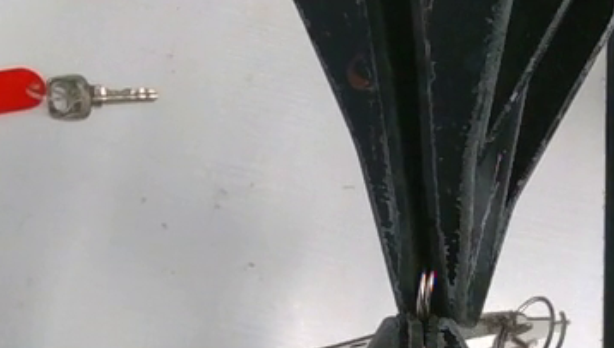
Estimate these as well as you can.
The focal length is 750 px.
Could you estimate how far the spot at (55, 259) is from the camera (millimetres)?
about 378 millimetres

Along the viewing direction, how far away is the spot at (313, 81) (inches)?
about 17.5 inches

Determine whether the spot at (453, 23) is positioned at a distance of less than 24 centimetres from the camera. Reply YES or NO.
YES

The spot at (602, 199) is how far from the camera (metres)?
about 0.459 metres

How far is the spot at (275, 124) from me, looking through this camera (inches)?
about 16.9 inches

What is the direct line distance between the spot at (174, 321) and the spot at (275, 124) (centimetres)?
about 12.3 centimetres

